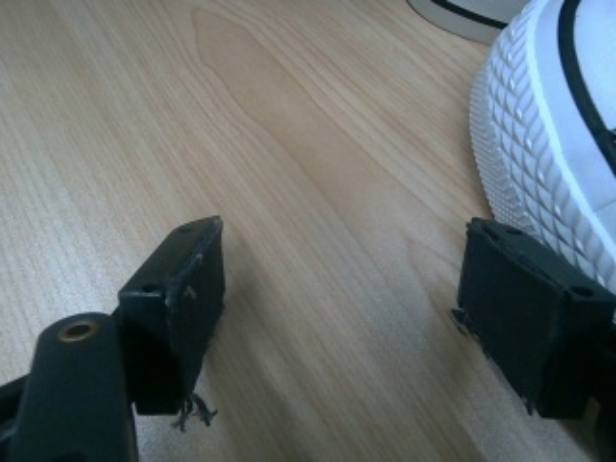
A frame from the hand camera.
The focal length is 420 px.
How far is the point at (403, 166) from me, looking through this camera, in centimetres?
12.9 centimetres
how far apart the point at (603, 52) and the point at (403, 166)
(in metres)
0.056 metres
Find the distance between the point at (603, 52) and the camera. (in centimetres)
8.4 centimetres
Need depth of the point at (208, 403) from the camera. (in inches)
3.8 inches
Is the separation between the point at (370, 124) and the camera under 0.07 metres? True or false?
False
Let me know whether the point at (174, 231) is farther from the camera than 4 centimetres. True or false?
True
